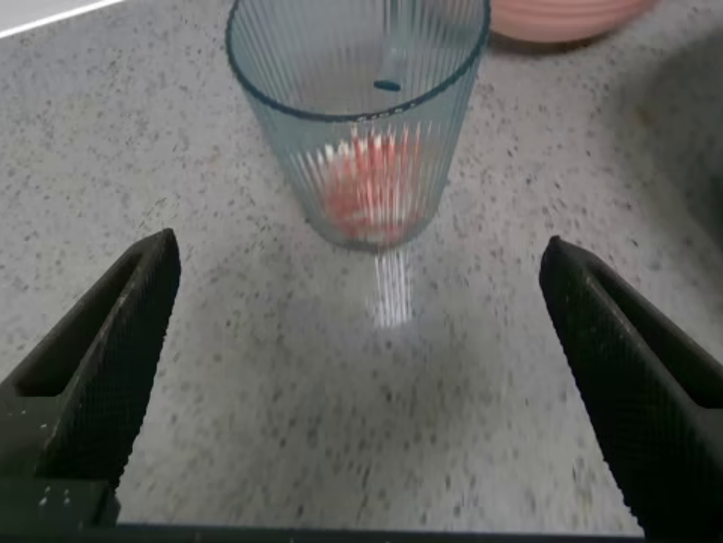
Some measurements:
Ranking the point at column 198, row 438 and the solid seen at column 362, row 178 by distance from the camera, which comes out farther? The point at column 198, row 438.
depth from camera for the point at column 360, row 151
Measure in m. Estimated at 0.157 meters.
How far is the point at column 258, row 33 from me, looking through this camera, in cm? About 16.7 centimeters from the camera.
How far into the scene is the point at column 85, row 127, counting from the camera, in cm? It's 28.6 centimeters away.
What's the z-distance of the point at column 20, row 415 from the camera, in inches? Estimated at 2.6 inches.
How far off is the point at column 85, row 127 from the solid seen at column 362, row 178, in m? Roughly 0.213 meters in a straight line.
